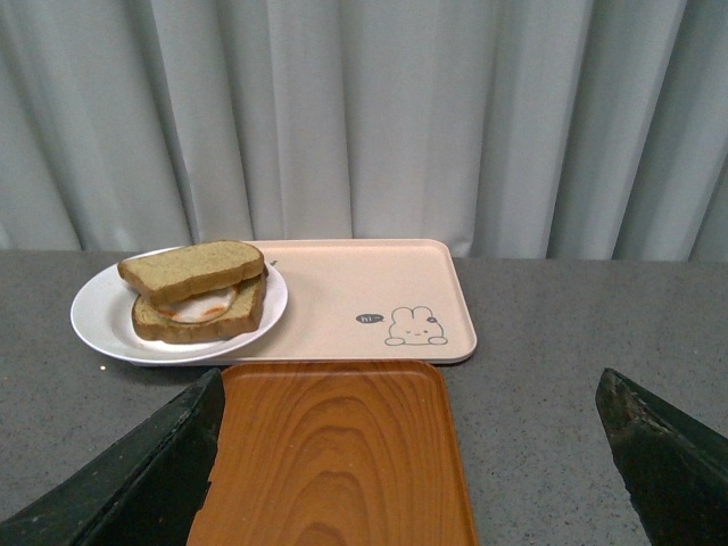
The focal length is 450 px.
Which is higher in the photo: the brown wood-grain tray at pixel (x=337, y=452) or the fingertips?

the fingertips

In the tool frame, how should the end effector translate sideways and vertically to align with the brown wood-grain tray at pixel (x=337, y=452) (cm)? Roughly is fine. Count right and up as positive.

-3, -24

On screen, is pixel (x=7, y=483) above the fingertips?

no

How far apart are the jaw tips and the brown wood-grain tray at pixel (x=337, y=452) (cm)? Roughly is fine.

30

